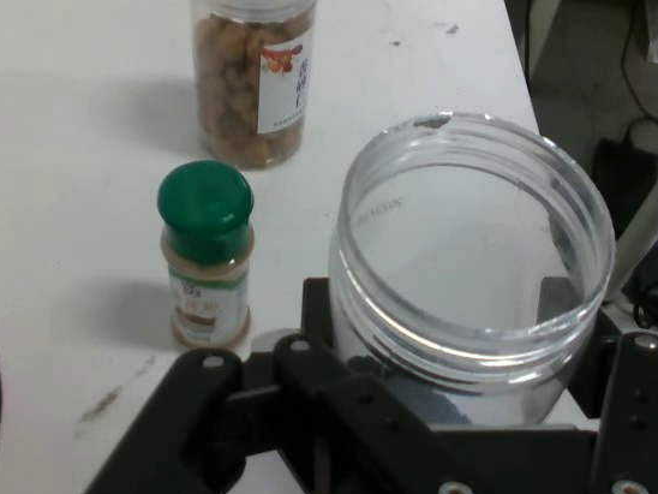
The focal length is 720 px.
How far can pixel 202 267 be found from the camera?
0.286m

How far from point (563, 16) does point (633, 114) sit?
28.6 centimetres

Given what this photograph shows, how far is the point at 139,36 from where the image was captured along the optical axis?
1.587ft

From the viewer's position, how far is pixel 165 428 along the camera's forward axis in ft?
0.389

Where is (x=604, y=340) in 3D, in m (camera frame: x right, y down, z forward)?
(0.060, 0.021, 0.161)

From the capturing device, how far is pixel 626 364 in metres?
0.133

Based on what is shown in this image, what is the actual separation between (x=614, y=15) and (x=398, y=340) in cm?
153.1

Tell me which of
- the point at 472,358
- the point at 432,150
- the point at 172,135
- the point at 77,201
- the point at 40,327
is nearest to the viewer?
the point at 472,358

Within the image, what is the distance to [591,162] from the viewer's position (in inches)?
48.42

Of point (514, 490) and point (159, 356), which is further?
point (159, 356)

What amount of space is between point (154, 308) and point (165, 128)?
0.127m

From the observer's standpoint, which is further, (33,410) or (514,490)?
(33,410)

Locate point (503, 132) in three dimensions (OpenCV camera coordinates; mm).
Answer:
(44, -29, 184)

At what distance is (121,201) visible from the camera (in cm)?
39.8

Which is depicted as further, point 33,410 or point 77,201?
point 77,201

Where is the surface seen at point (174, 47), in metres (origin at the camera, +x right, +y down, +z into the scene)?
(-0.102, -0.133, 0.480)

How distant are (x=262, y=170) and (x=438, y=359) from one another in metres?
0.286

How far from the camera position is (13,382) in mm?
330

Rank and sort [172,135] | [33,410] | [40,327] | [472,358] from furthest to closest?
[172,135], [40,327], [33,410], [472,358]

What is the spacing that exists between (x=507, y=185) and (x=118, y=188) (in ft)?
0.890

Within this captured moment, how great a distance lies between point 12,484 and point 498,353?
0.238 metres

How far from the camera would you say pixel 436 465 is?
0.326 ft

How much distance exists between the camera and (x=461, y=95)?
1.576ft
